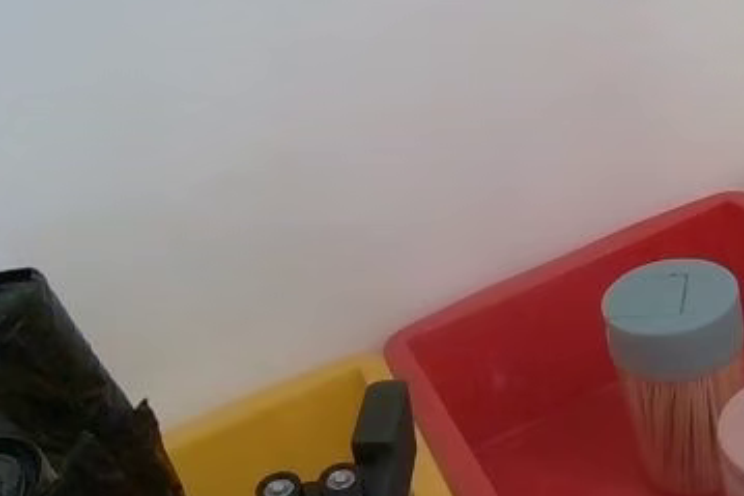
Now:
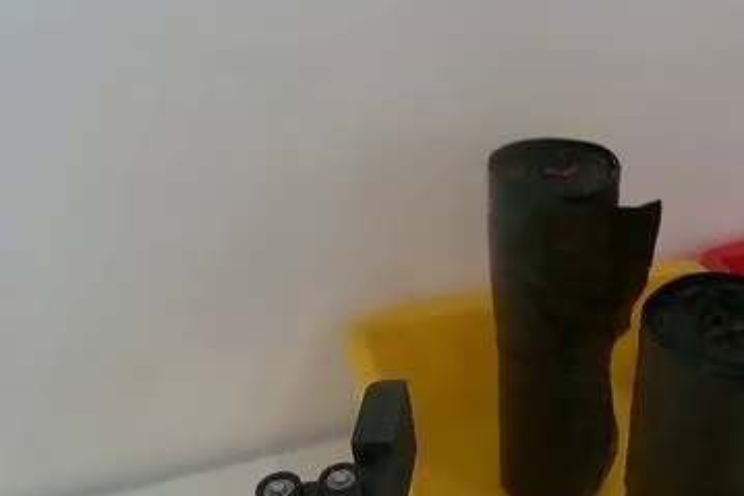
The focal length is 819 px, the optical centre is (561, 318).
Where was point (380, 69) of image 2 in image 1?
out of view
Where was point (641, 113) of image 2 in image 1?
[216, 201]
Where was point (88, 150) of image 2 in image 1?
out of view
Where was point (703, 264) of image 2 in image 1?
[400, 353]
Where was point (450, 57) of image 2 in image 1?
out of view
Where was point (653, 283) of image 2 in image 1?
[314, 398]
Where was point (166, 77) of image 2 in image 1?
out of view
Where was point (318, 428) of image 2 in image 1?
out of view
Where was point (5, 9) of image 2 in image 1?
out of view
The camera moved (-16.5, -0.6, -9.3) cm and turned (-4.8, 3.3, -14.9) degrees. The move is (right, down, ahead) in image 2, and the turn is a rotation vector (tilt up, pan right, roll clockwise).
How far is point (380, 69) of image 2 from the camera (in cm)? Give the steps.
In image 1: out of view, so can't triangulate
Estimated depth ≈ 31.8 cm
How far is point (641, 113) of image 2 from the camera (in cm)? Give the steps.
In image 1: (216, 201)
Lens distortion: small
With the camera's turn undone = (216, 201) rotated by (4.8, -3.3, 14.9) degrees = (205, 31)
Parallax in x = 205 − 641 = -436 px
Pixels from centre = 205 − 561 = -356 px
Depth = (focal length × move right − pixels from centre × move ahead) ÷ parallax = (819 × (-16.5) − (-356) × (-9.3)) ÷ (-436) = (-13513.5 − 3310.8) ÷ (-436) = -16824.3 ÷ (-436) = 38.6 cm
